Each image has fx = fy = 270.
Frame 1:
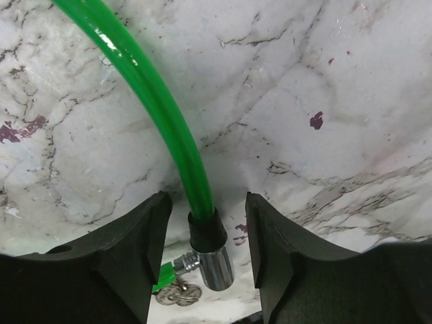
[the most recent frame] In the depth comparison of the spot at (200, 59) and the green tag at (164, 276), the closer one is the spot at (200, 59).
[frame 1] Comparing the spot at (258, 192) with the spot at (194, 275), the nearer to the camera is the spot at (258, 192).
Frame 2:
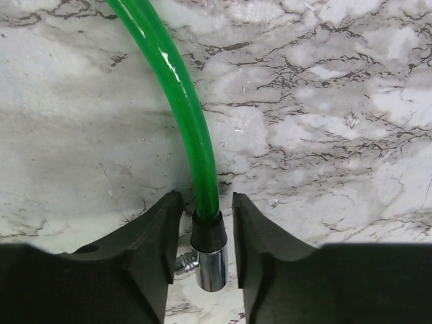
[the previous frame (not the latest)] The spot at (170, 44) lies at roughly 11.5 centimeters from the camera.
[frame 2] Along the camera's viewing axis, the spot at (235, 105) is 13.5 centimeters out.
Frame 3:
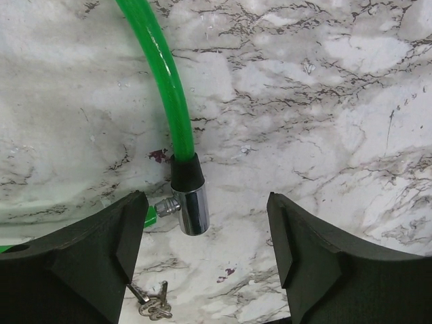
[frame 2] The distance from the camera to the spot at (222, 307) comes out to 21.6 centimeters.
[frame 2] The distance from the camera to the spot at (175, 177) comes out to 14.6 centimeters.
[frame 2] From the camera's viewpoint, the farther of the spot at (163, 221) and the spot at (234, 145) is the spot at (234, 145).
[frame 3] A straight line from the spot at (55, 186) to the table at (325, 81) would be 18.9 centimeters long.
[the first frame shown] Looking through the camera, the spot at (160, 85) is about 10.6 centimeters away.
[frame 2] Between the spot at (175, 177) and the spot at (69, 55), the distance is 7.4 centimeters.
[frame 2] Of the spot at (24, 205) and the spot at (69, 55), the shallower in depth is the spot at (69, 55).
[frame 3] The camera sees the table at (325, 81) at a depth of 18.5 centimeters.
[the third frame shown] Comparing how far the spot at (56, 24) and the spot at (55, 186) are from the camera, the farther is the spot at (55, 186).
